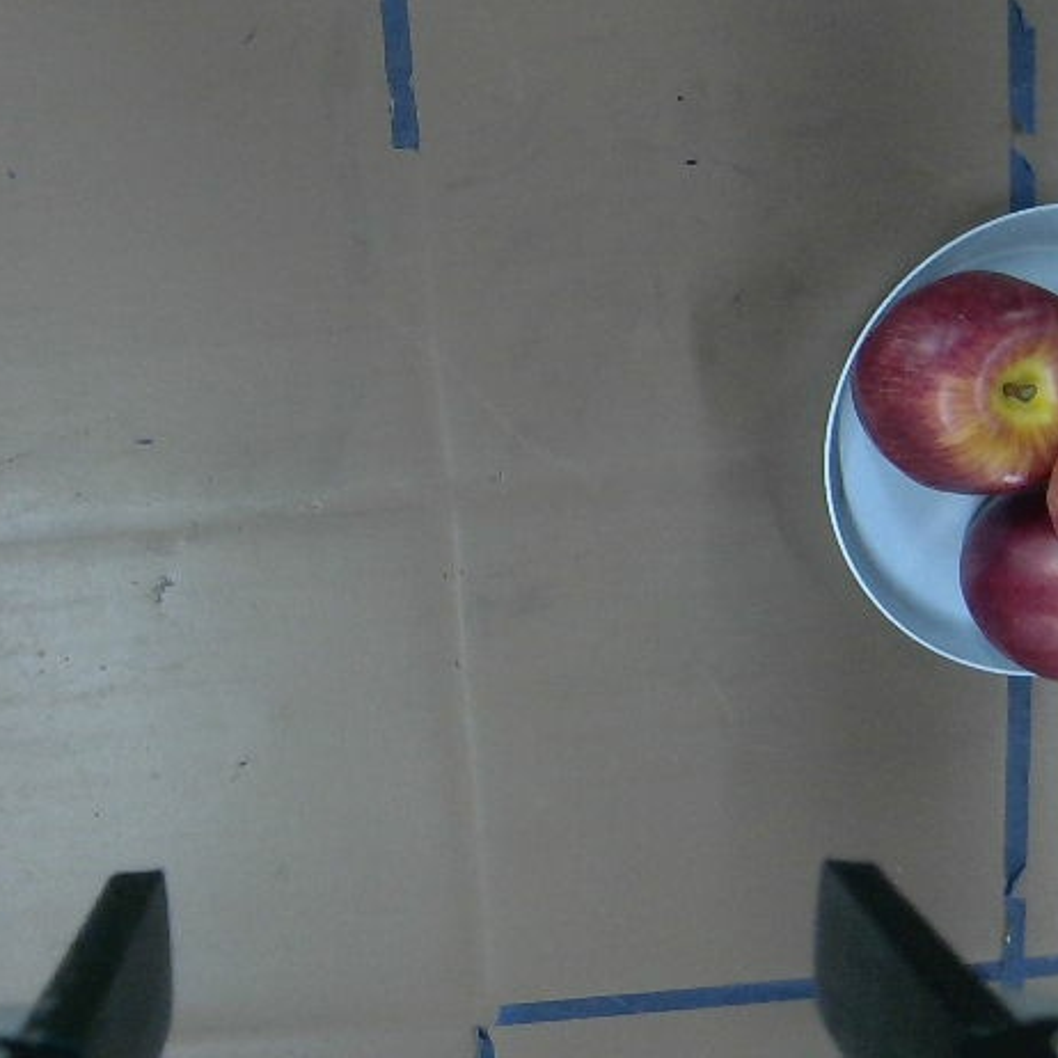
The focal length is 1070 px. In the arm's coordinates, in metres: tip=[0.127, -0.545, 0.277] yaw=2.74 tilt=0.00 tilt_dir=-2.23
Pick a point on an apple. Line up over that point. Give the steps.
Apple: at (981, 372)
Where the gripper would land: (438, 577)
Gap right in the picture: about 0.179 m
Gap up in the picture: about 0.078 m
Picture right, in the arm's axes = (cos(yaw), sin(yaw)) = (cos(2.74), sin(2.74)) = (-0.920, 0.391)
Picture up, in the arm's axes = (-sin(yaw), cos(yaw)) = (-0.391, -0.920)
Move = gap right * picture right + gap up * picture up = 0.179 * (-0.920, 0.391) + 0.078 * (-0.391, -0.920) = (-0.195, -0.002) m
Target = tip + move = (0.127, -0.545) + (-0.195, -0.002) = (-0.068, -0.547) m
Length of the move = sqrt((-0.195)^2 + (-0.002)^2) = 0.195 m
Lined up already (within 0.02 m)? 0.195 >= 0.02, so no
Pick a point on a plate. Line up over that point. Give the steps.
Plate: at (898, 530)
Where the gripper would land: (438, 577)
Gap right in the picture: about 0.182 m
Gap up in the picture: about 0.016 m
Picture right, in the arm's axes = (cos(yaw), sin(yaw)) = (cos(2.74), sin(2.74)) = (-0.920, 0.391)
Picture up, in the arm's axes = (-sin(yaw), cos(yaw)) = (-0.391, -0.920)
Move = gap right * picture right + gap up * picture up = 0.182 * (-0.920, 0.391) + 0.016 * (-0.391, -0.920) = (-0.174, 0.056) m
Target = tip + move = (0.127, -0.545) + (-0.174, 0.056) = (-0.047, -0.489) m
Length of the move = sqrt((-0.174)^2 + 0.056^2) = 0.183 m
Lined up already (within 0.02 m)? 0.183 >= 0.02, so no
